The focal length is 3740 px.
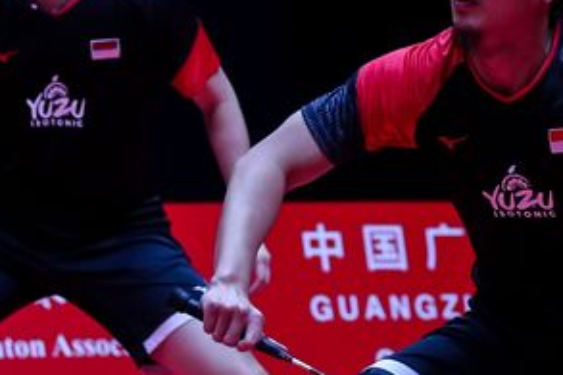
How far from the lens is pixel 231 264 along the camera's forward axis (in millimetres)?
6251

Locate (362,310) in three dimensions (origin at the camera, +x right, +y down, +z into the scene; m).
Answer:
(0.35, 0.54, 16.32)

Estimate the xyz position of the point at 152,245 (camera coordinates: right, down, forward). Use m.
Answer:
(-0.29, 0.13, 8.51)

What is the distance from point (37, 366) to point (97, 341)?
30 centimetres

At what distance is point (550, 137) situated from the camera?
649 cm

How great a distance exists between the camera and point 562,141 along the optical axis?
255 inches

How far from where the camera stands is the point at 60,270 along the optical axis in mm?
8406

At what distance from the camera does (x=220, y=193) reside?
2150 centimetres

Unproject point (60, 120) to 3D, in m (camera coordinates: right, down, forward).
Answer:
(-0.49, -0.15, 8.36)

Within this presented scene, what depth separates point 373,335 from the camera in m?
16.3

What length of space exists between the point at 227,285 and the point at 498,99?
695mm

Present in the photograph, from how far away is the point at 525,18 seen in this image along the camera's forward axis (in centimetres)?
653

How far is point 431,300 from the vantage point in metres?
16.5

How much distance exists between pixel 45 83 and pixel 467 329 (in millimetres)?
1847

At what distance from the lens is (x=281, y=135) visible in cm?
659
